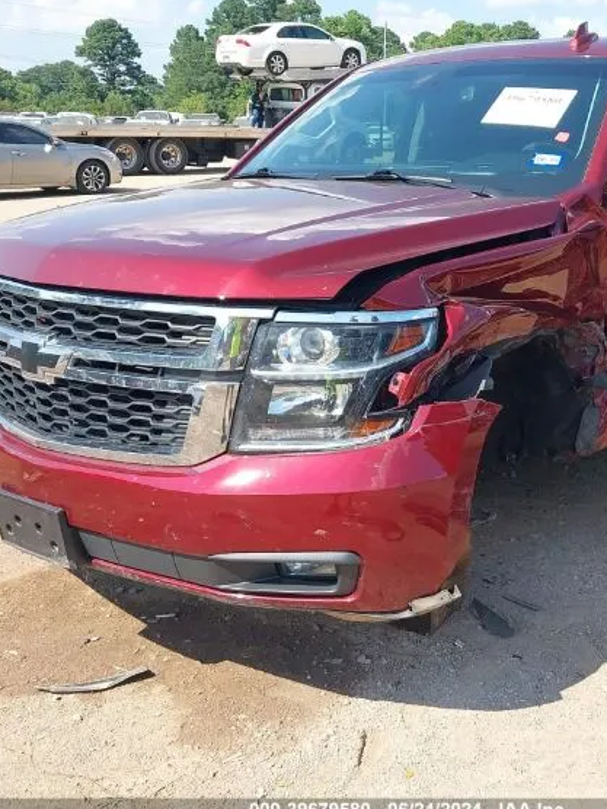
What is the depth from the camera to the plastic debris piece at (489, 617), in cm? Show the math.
Edges: (470, 601), (513, 635)
Physical size parallel to the image plane ≈ 19.1 cm
Size in pixels = √((513 − 470)² + (635 − 601)²) = 55 px
Focal length ≈ 940 px
Depth = focal length × physical size ÷ size in pixels = 940 × 19.1 ÷ 55 = 326.4 cm
